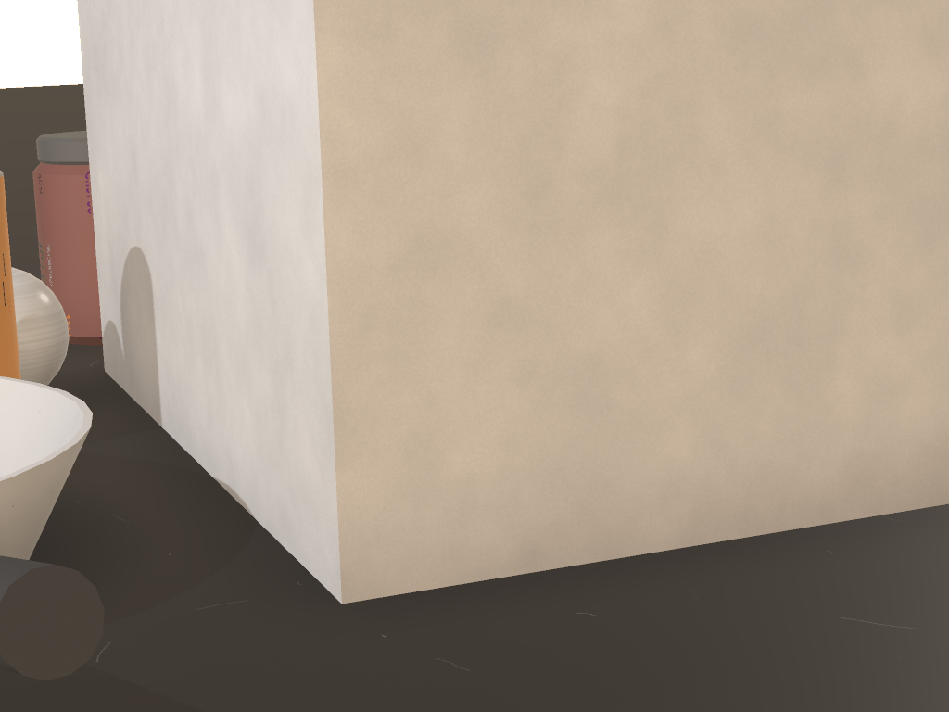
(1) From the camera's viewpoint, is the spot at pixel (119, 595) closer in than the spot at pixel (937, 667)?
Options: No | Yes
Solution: No
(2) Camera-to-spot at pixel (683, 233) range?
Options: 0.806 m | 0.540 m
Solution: 0.540 m
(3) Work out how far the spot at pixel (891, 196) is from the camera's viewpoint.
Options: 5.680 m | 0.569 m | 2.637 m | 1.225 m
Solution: 0.569 m
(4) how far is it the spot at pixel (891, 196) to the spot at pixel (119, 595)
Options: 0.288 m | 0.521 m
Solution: 0.288 m
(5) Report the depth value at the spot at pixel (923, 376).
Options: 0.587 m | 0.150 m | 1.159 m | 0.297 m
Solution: 0.587 m
